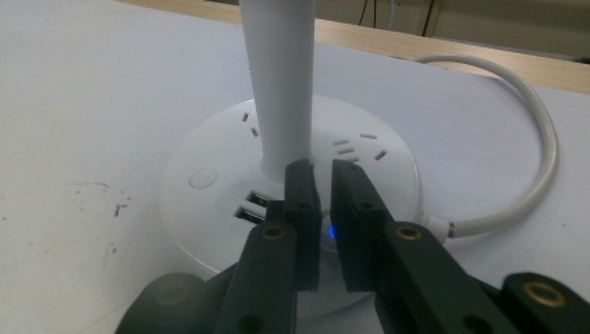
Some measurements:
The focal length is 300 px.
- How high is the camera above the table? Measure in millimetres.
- Around 126 mm
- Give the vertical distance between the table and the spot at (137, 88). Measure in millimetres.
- Around 0 mm
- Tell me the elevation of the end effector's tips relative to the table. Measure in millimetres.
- Around 41 mm
